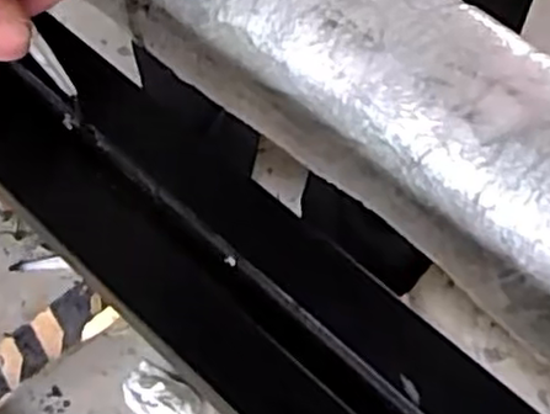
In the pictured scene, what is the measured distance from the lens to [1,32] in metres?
0.150

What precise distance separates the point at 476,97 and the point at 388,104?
0.072 feet

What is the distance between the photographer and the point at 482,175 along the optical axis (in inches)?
8.21

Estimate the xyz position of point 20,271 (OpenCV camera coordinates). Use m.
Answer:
(-0.320, 0.081, 1.000)

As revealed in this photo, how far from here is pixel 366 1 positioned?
225mm

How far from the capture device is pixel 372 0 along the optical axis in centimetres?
22.5

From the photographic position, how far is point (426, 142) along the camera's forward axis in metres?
0.213

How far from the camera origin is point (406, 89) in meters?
0.215

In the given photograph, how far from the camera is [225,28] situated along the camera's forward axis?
23.1 cm

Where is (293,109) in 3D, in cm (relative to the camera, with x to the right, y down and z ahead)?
(0.5, -2.8, 23.1)

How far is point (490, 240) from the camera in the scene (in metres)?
0.210

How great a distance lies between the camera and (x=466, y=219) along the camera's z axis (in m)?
0.212

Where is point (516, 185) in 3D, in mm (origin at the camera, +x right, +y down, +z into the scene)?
(58, -6, 206)
